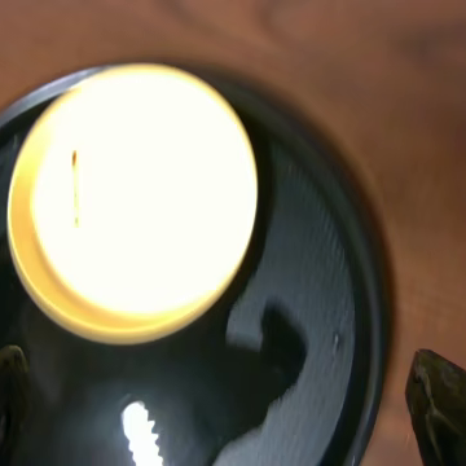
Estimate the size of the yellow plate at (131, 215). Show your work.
Actual size ≈ 19.5 cm
Opposite edges: (120, 343), (144, 63)
Size in pixels = √((144 - 120)² + (343 - 63)²) = 281 px
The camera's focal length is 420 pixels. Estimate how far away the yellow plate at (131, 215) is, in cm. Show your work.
Distance = focal length × actual size / size in pixels = 420 × 19.5 / 281 = 29.1 cm
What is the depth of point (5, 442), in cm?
8.9
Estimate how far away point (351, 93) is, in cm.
27.9
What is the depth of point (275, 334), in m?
0.271
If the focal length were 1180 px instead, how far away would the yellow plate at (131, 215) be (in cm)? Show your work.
Distance = focal length × actual size / size in pixels = 1180 × 19.5 / 281 = 81.9 cm
